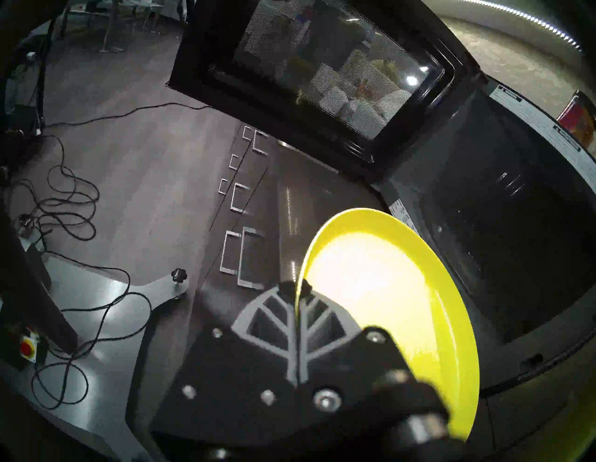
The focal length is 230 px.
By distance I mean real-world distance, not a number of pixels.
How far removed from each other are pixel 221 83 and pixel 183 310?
0.888 m

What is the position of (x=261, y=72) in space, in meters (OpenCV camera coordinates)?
(-0.050, -0.232, 0.321)

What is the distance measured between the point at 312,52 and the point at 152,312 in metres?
0.931

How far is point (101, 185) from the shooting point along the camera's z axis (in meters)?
1.053

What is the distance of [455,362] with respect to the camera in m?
0.172

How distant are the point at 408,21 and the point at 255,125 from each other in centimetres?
27.8

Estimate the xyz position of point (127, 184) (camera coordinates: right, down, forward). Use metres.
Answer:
(-0.915, -0.225, 1.143)

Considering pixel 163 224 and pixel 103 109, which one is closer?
pixel 163 224

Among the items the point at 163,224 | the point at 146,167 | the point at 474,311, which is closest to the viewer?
the point at 474,311

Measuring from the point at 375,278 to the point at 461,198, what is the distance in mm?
472

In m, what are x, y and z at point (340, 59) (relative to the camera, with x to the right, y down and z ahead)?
(0.068, -0.250, 0.313)

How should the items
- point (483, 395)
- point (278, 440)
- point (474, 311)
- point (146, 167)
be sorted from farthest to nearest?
point (146, 167)
point (474, 311)
point (483, 395)
point (278, 440)

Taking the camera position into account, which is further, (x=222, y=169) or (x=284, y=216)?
(x=222, y=169)

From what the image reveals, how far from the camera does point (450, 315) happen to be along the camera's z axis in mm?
198

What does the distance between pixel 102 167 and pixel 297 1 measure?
1383mm

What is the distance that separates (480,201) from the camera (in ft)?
1.601

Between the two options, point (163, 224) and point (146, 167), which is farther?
point (146, 167)

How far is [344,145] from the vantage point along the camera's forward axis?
16.11 inches

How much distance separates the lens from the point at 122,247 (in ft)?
3.061

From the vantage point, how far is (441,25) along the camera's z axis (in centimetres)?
25.4

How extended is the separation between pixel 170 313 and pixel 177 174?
88.3cm

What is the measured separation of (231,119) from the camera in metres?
2.164

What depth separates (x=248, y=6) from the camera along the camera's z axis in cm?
25.2
